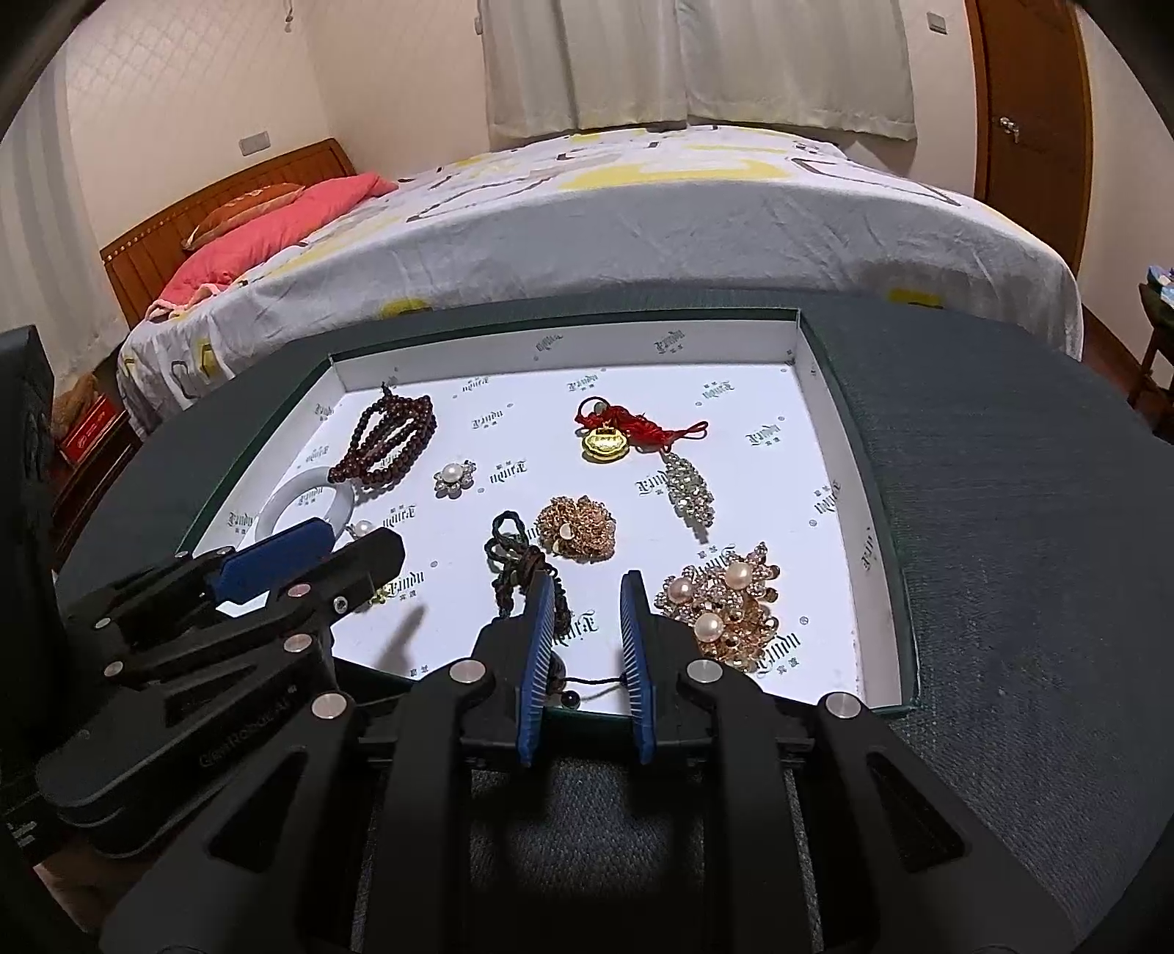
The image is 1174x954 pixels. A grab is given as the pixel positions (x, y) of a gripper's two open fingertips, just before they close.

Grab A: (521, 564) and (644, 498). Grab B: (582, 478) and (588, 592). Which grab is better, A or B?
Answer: B

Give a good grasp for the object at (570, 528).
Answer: [[549, 489], [621, 584]]

